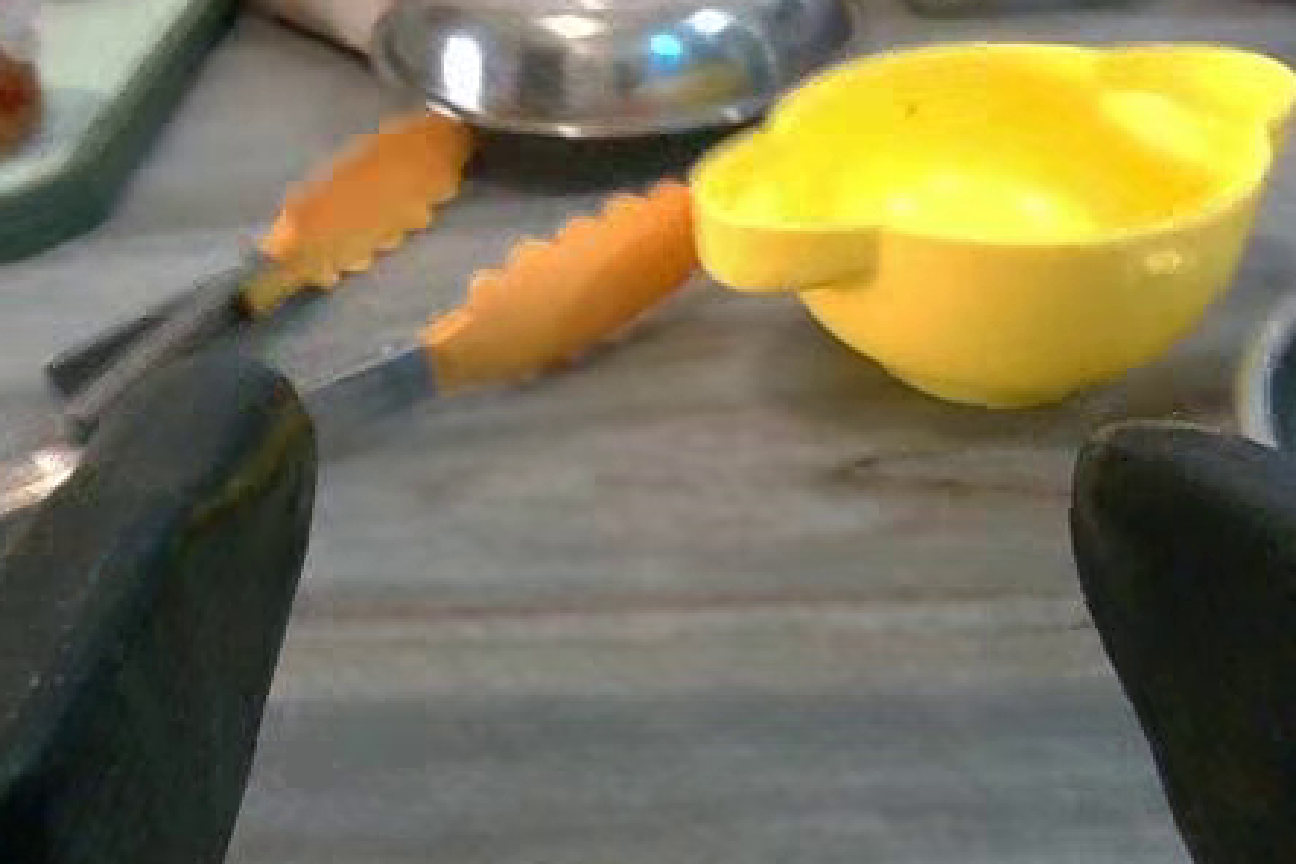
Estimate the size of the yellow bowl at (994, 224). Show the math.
Actual size: about 10.5 cm
Edge pixels: (696, 224), (1250, 224)
Size in the image = 1250 - 696 = 554 px
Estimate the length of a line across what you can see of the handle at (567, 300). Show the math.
Actual size: about 2.7 cm
Edge pixels: (540, 243), (590, 346)
Size in the image = sqrt((590 - 540)^2 + (346 - 243)^2) = 114 px
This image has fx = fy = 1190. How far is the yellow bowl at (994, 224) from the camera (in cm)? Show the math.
Depth = focal length * actual size / size in the image = 1190 * 10.5 / 554 = 22.6 cm
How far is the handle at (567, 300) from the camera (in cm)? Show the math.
Depth = focal length * actual size / size in the image = 1190 * 2.7 / 114 = 28.2 cm
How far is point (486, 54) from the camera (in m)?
0.372
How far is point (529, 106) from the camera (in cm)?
36.6
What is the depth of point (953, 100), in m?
0.305
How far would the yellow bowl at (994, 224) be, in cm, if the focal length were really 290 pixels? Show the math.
Depth = focal length * actual size / size in the image = 290 * 10.5 / 554 = 5.5 cm
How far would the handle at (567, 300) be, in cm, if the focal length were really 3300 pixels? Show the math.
Depth = focal length * actual size / size in the image = 3300 * 2.7 / 114 = 78.2 cm
